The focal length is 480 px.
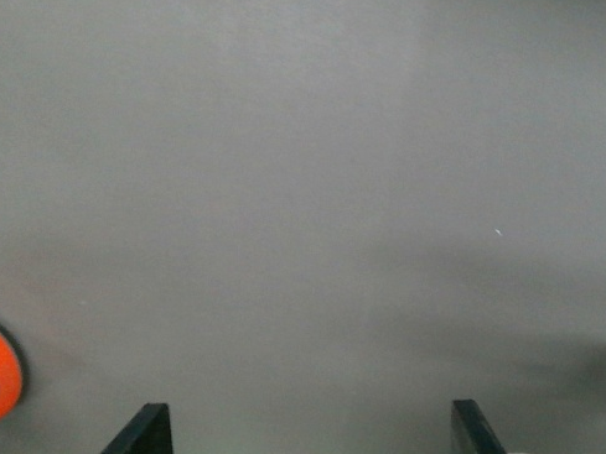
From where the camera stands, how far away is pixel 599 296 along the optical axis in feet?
1.765

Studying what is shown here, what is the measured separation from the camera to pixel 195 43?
0.557 meters

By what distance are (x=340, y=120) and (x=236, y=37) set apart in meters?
0.146

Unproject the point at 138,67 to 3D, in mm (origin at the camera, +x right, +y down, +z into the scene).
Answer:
(-187, -182, 574)

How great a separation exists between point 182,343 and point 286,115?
32.9 centimetres

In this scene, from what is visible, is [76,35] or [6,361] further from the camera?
[6,361]

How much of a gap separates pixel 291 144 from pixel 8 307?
451mm

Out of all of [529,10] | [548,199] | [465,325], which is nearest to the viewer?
[529,10]

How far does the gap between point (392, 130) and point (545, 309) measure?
284 mm

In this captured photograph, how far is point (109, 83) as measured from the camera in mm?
584

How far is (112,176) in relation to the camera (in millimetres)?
610

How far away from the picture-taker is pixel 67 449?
72.5 centimetres

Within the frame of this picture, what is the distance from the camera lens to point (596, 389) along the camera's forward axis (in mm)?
562

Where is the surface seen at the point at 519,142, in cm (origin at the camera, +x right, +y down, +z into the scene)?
(24.1, -9.4, 51.9)

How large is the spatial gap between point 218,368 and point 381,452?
0.250 m

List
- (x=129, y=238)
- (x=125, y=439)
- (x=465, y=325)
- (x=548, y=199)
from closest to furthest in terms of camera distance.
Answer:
(x=125, y=439) < (x=548, y=199) < (x=465, y=325) < (x=129, y=238)

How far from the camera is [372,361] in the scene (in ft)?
1.992

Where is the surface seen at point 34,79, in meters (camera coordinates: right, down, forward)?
(-0.314, -0.172, 0.598)

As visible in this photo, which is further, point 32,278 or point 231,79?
point 32,278

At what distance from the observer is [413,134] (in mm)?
537

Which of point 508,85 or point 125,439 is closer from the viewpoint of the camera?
point 125,439

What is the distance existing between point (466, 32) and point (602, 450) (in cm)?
54.9

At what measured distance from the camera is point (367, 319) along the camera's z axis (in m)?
0.596
